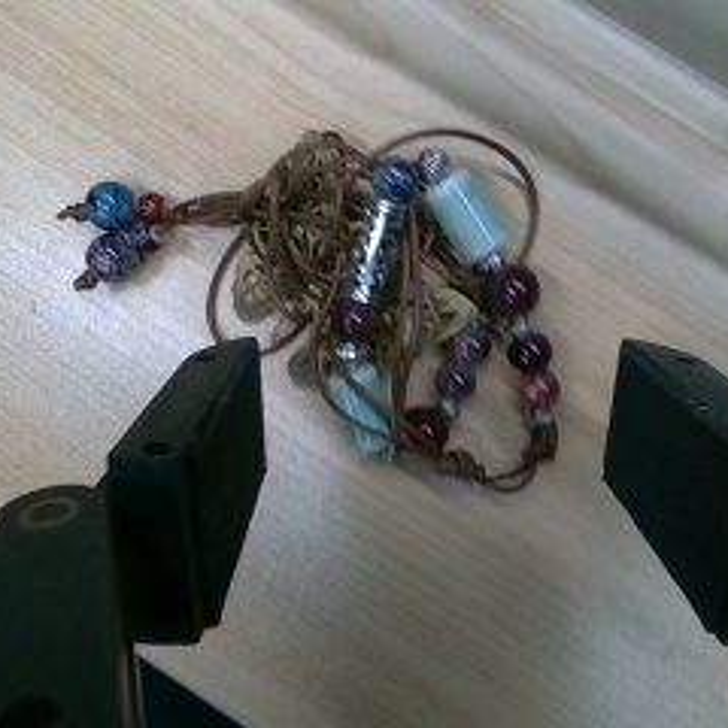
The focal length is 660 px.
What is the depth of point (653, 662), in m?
0.131
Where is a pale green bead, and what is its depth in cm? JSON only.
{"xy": [468, 219], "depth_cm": 11.6}
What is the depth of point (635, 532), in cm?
12.9
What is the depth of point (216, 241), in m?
0.134
